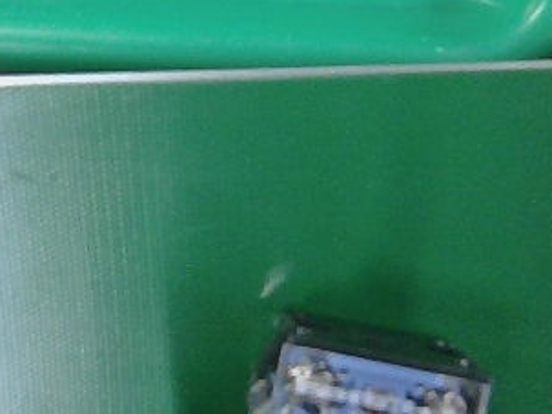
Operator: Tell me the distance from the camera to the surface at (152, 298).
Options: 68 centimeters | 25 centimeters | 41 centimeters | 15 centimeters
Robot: 15 centimeters
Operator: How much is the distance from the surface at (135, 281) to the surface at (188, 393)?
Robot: 2 centimeters
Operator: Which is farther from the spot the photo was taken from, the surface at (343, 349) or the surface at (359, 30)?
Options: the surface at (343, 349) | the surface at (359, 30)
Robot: the surface at (359, 30)
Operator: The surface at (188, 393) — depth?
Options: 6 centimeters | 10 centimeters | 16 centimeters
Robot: 16 centimeters
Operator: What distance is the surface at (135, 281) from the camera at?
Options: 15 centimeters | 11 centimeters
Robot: 15 centimeters
